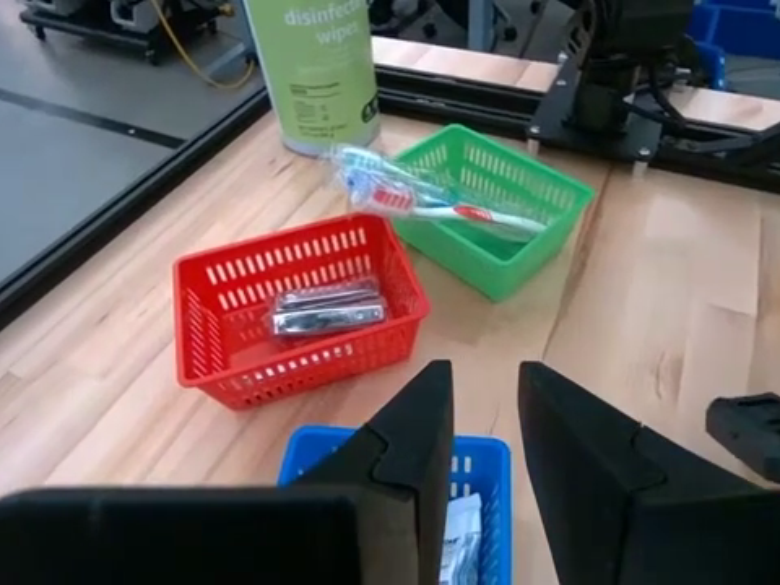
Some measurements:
distance, fingertips to the blue basket at (480, 465) (centimetres) = 17.8
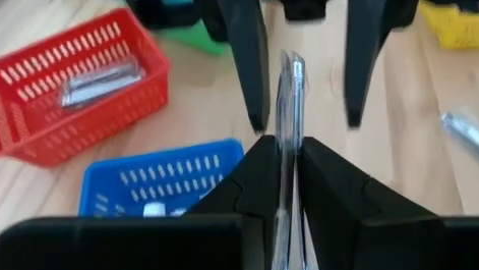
distance, fingertips to the red basket at (95, 44) (centimetres) = 31.0
